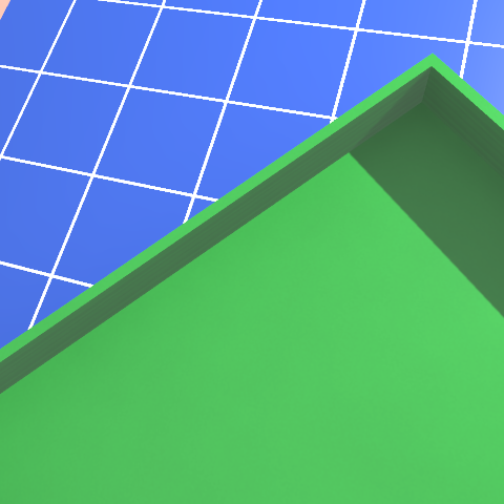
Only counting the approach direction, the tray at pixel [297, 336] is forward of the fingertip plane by 48 mm.
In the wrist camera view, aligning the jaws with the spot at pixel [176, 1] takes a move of 16 mm left and 64 mm up.
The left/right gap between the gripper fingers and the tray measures 17 mm right.
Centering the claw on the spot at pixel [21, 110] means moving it 65 mm left and 33 mm up.
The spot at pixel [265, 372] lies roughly 46 mm from the fingertips.
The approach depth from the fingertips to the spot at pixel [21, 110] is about 116 mm.
